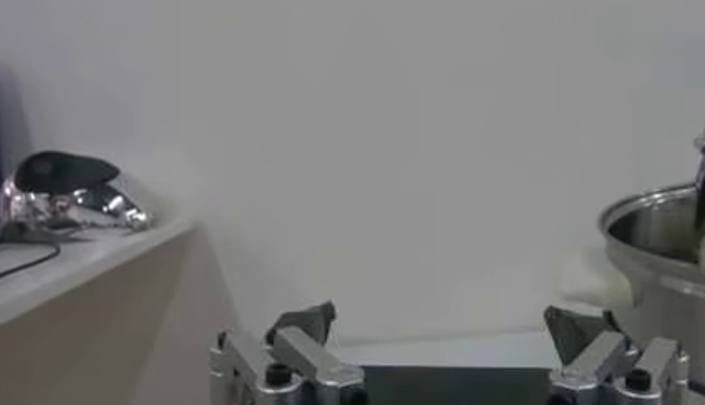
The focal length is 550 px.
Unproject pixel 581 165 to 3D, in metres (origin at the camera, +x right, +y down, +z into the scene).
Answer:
(0.292, -0.047, 0.663)

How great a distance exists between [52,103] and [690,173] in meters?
0.859

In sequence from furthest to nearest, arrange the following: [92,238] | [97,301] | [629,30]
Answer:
1. [97,301]
2. [92,238]
3. [629,30]

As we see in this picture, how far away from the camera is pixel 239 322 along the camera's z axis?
0.808 metres

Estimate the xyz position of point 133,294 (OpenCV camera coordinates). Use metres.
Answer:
(-0.310, 0.131, 0.834)

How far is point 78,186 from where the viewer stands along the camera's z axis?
0.717 metres

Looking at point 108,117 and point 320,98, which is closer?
point 320,98

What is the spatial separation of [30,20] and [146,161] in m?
0.245

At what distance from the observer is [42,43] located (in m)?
0.789

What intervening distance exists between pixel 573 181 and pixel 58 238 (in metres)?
0.642

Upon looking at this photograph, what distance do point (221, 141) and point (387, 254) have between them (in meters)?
0.270

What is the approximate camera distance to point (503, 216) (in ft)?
2.284

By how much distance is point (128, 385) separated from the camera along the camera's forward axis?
0.869m

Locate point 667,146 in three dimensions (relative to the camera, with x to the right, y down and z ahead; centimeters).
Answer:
(39.5, -6.9, 63.7)

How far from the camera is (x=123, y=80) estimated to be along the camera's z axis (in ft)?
2.536

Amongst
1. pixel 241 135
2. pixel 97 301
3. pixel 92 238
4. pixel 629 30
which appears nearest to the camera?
pixel 629 30

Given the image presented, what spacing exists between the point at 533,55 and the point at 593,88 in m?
0.085

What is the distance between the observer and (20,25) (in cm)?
79.1

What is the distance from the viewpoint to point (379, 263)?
0.744 metres

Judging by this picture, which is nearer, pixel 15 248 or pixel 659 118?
pixel 659 118

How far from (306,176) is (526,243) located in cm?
30.5

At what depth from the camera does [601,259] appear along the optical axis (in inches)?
14.08
